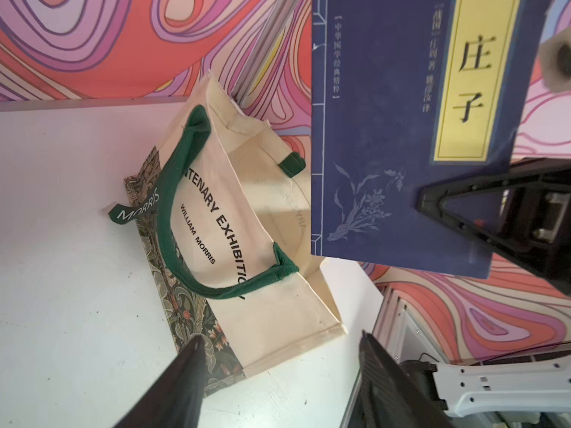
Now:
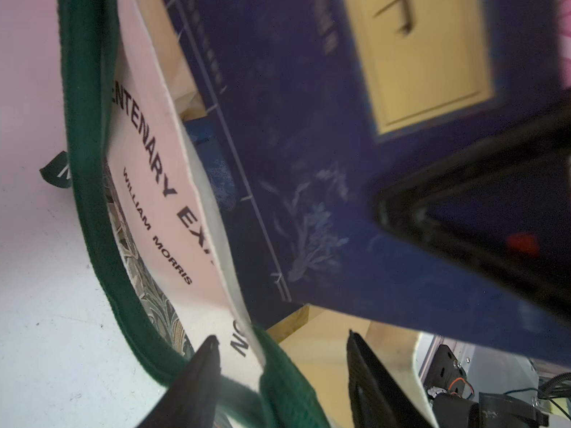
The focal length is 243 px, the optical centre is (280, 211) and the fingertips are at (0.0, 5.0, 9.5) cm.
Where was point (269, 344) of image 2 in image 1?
[278, 249]
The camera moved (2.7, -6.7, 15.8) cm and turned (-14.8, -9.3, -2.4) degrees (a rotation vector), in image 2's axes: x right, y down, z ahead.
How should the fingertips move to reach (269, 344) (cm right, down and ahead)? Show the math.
In image 1: (278, 249)
Lens distortion: small
With the camera's turn undone = (278, 249) rotated by (14.8, 9.3, 2.4) degrees = (318, 187)
Shift in y = 187 − 344 = -157 px
Pixels from centre = 187 − 211 = -24 px
Depth = (focal length × move down − pixels from centre × move ahead) ÷ shift = (243 × (-6.7) − (-24) × 15.8) ÷ (-157) = (-1628.1 − (-379.2)) ÷ (-157) = -1248.9 ÷ (-157) = 8.0 cm
Right of the camera ≈ -0.4 cm
Down from the camera ≈ 4.1 cm
Offset = (right, down, depth) − fingertips = (-0.4, 4.1, 8.0) − (0.0, 5.0, 9.5) = (-0.4, -0.9, -1.5) cm
Between the fingers? maybe
